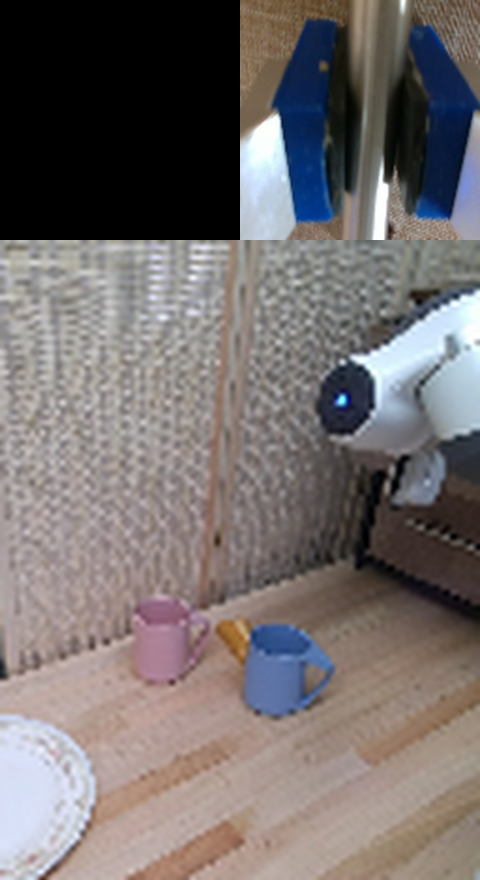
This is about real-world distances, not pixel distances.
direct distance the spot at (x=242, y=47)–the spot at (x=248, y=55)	0.3 inches
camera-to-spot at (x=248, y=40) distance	9.9 inches
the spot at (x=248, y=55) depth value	10.0 inches
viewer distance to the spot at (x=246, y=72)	10.2 inches
